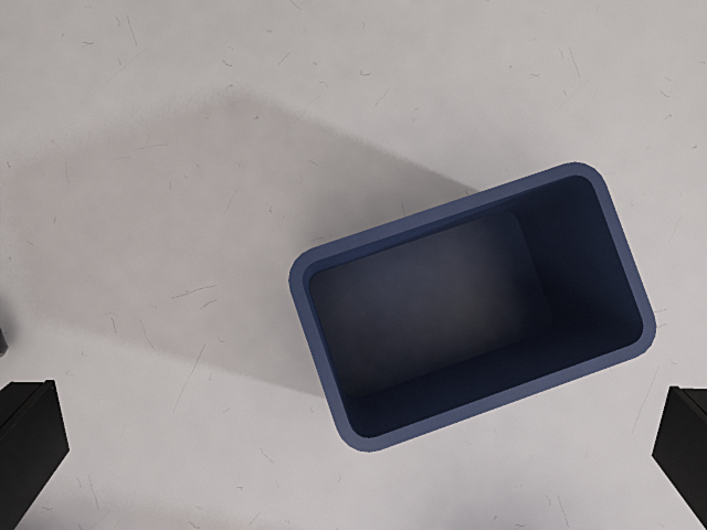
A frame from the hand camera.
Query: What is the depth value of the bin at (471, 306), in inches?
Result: 9.6 inches.
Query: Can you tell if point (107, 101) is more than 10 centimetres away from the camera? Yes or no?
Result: Yes.
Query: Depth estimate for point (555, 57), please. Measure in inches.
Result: 10.1 inches.
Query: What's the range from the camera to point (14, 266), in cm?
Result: 23.8 centimetres.
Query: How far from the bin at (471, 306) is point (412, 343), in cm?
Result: 3.1 centimetres.
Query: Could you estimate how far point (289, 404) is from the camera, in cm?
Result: 24.0 centimetres.
